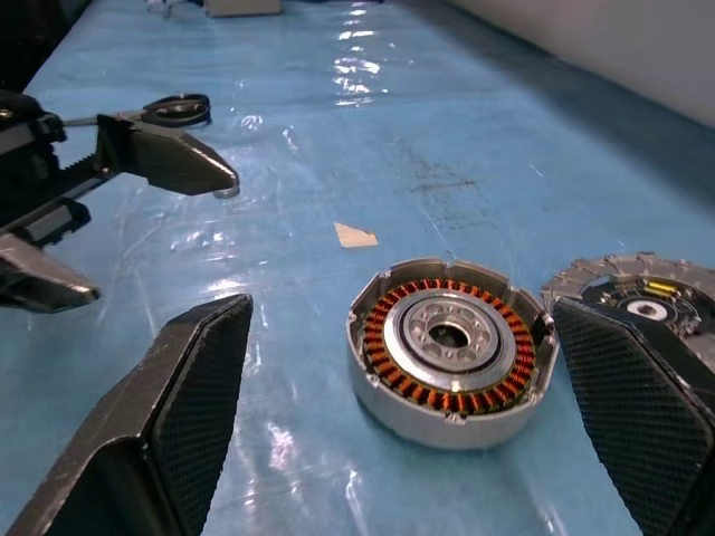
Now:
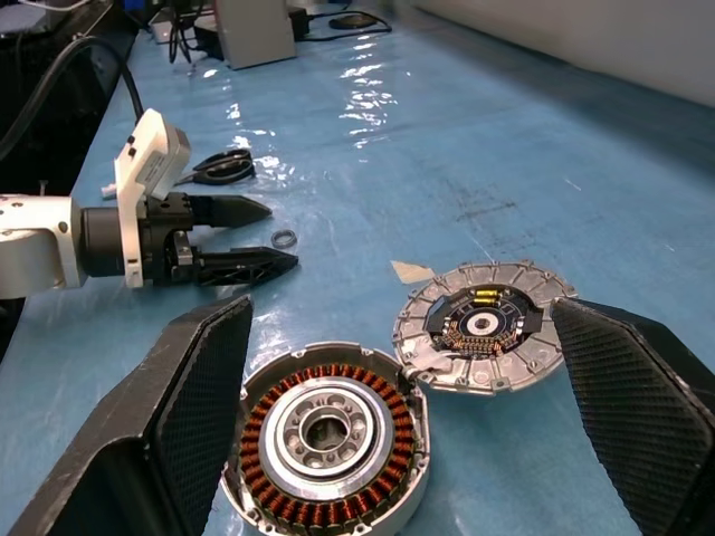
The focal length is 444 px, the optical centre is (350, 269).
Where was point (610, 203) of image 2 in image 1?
[569, 193]
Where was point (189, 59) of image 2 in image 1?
[165, 1]
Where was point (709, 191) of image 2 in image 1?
[668, 193]
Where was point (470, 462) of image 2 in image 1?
[375, 434]
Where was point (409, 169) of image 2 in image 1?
[373, 135]
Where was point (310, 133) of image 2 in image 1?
[277, 89]
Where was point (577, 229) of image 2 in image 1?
[531, 214]
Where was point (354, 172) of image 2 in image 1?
[316, 132]
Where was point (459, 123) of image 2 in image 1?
[433, 98]
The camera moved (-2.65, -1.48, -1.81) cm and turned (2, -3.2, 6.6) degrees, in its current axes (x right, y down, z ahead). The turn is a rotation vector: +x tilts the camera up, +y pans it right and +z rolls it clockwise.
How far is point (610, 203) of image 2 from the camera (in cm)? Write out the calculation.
Match in image 1: (569, 193)
Lens distortion: small
Without the rotation = (569, 193) rotated by (-2, 3.2, -6.6) degrees = (589, 180)
Parallax in y = 180 - 203 = -23 px
Pixels from centre = 180 - 269 = -89 px
Depth = (focal length · move down - pixels from centre · move ahead) / parallax = (444 · (-1.48) - (-89) · (-1.81)) / (-23) = (-657.12 - 161.09) / (-23) = -818.21 / (-23) = 35.6 cm
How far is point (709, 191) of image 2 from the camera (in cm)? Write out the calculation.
Match in image 1: (668, 193)
Lens distortion: too large to triangulate
Depth ≈ 34.8 cm
